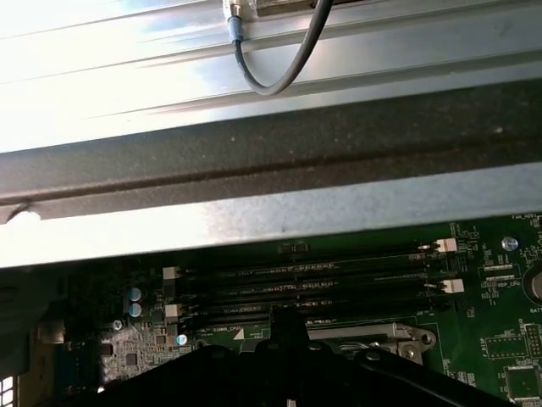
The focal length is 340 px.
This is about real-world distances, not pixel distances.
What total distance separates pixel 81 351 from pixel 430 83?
0.281m

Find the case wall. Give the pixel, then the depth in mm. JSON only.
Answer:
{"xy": [271, 153], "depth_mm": 49}

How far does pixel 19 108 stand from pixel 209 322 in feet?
0.737

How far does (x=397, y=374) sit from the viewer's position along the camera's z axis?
0.090 metres

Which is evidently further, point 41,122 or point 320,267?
point 41,122

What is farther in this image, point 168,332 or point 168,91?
point 168,91

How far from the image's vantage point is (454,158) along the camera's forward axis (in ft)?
0.157

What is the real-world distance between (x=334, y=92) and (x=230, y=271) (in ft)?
0.454

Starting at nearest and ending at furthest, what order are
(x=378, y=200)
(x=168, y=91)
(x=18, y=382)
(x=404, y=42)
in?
1. (x=378, y=200)
2. (x=18, y=382)
3. (x=404, y=42)
4. (x=168, y=91)

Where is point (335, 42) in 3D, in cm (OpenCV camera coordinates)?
(4.6, -11.6, 23.1)

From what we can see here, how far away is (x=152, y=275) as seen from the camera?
20.7 cm

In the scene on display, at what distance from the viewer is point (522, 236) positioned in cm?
18.7

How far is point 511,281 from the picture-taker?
0.604ft

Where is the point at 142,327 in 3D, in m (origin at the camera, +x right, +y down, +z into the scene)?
(-0.077, 0.072, 0.203)

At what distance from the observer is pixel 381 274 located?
7.48 inches

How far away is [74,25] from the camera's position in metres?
0.259

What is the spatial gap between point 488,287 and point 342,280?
8.0 centimetres

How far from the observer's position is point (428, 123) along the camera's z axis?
0.155ft
